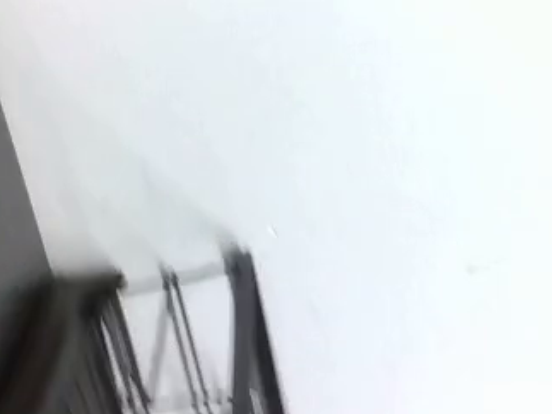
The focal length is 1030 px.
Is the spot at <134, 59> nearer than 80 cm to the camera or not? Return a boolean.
true
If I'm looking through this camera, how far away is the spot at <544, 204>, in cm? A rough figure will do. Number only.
71
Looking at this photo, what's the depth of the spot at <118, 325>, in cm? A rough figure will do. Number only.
72
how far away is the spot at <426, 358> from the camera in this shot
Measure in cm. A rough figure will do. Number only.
75
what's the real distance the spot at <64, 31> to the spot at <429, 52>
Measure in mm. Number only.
236
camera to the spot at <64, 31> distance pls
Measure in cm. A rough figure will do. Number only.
66
